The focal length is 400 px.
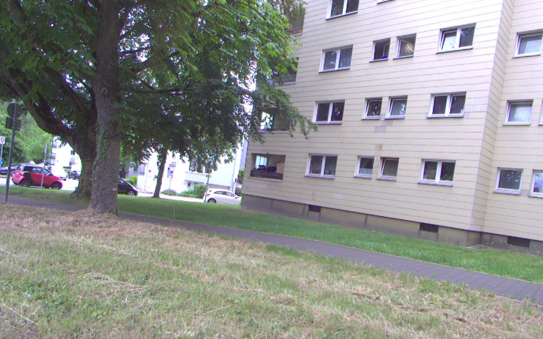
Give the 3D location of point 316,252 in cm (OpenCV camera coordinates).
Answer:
(99, 176, 871)

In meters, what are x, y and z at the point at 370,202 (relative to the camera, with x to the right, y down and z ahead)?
(4.52, 1.45, 18.00)

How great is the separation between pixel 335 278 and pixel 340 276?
0.46 feet

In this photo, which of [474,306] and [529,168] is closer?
[474,306]

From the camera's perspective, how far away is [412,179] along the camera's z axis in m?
16.7

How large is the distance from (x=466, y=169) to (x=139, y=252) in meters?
13.2

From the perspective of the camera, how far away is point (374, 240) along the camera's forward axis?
13.8 metres

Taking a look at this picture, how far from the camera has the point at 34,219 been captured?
28.2 feet

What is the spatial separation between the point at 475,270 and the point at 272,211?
14.2 m

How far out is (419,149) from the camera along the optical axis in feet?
54.8

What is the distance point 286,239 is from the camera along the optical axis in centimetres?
1144

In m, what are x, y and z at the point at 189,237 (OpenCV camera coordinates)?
(-1.74, 1.40, 8.64)

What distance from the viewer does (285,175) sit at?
72.3 feet

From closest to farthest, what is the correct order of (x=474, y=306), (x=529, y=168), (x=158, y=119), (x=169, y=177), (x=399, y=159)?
1. (x=474, y=306)
2. (x=529, y=168)
3. (x=399, y=159)
4. (x=158, y=119)
5. (x=169, y=177)

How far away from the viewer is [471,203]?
48.8 ft

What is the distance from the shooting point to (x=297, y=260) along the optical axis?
744 cm

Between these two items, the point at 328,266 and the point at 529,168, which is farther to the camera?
the point at 529,168

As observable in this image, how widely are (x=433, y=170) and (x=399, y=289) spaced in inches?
475

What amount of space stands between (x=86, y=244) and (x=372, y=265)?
527 centimetres

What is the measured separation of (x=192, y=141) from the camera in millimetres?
23277

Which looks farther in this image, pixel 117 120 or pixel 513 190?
pixel 513 190

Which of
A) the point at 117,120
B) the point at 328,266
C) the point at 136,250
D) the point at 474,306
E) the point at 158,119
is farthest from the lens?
the point at 158,119

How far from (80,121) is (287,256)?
1545cm
